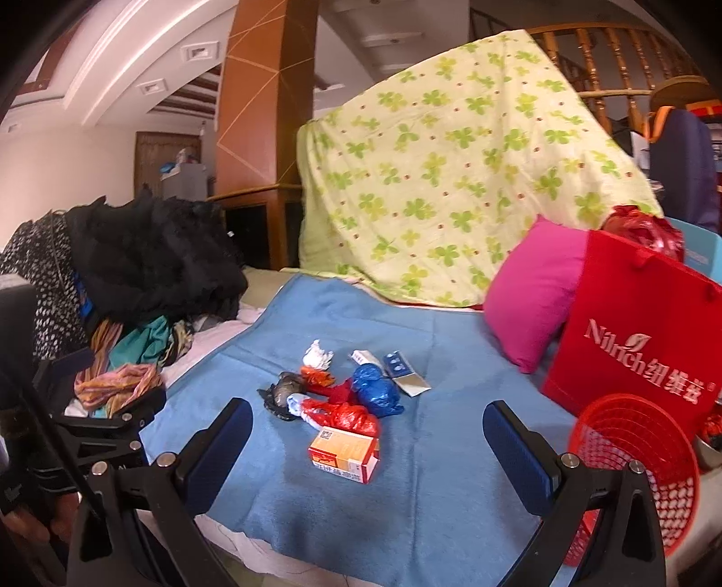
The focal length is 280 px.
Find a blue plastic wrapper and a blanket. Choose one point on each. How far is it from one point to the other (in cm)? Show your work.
Blue plastic wrapper: pixel (377, 392), depth ≈ 41.8 cm
Blanket: pixel (440, 514), depth ≈ 27.1 cm
Difference in the image plane ≈ 14.9 cm
Depth difference = 41.8 − 27.1 = 14.7 cm
Distance = √(difference in the image plane² + depth difference²) = √(14.9² + 14.7²) = 20.9 cm
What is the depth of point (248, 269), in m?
1.141
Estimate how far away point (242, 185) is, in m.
1.092
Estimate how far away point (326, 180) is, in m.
1.113
